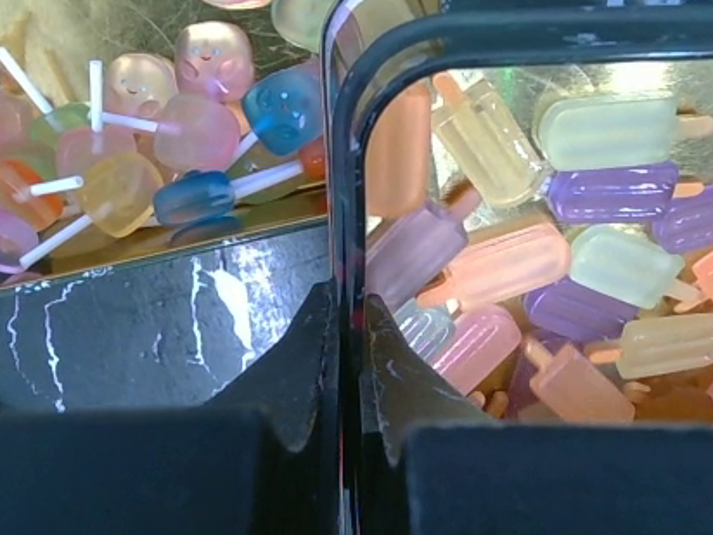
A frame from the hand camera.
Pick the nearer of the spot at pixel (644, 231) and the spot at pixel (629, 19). The spot at pixel (629, 19)
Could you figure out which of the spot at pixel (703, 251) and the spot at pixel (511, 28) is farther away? The spot at pixel (703, 251)
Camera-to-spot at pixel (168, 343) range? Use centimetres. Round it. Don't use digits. Twenty-two centimetres
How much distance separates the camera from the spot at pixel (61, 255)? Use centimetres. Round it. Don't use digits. Twenty-one centimetres
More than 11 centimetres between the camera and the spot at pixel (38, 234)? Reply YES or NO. YES
